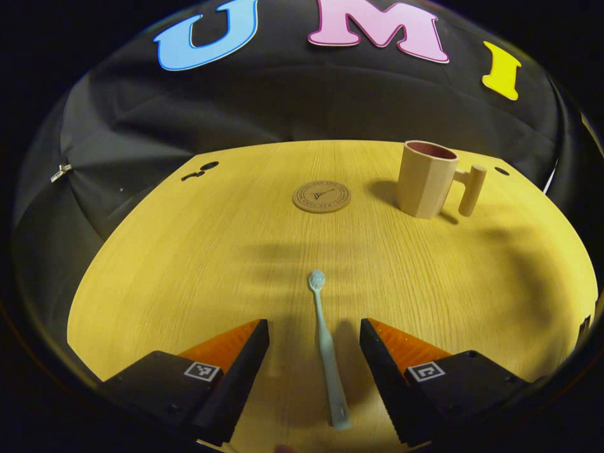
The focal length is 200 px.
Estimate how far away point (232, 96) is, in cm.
39.0
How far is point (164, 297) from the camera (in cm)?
18.3
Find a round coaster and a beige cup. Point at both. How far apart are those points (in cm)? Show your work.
Round coaster: at (322, 195), depth ≈ 31.9 cm
Beige cup: at (430, 160), depth ≈ 20.0 cm
Offset across the image ≈ 12.8 cm
Depth offset = 31.9 − 20.0 = 11.9 cm
Total distance = √(offset across the image² + depth offset²) = √(12.8² + 11.9²) = 17.5 cm
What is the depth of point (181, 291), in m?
0.191
